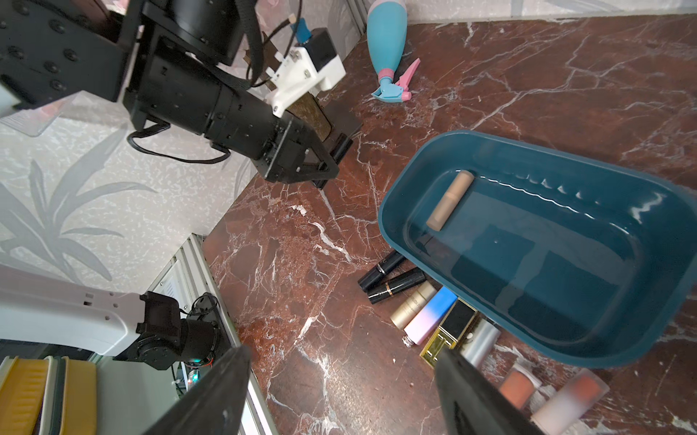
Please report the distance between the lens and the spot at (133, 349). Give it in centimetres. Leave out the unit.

33.9

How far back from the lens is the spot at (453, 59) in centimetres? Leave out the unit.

45.3

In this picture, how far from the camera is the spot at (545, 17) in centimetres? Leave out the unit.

39.6

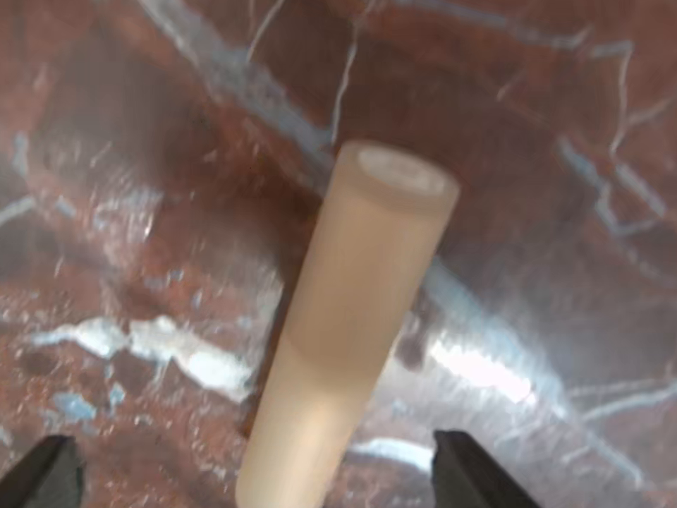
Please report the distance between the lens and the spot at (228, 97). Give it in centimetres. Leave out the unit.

8.5

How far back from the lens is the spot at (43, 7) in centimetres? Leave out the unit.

7.5

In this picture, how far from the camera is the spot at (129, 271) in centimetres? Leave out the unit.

10.1

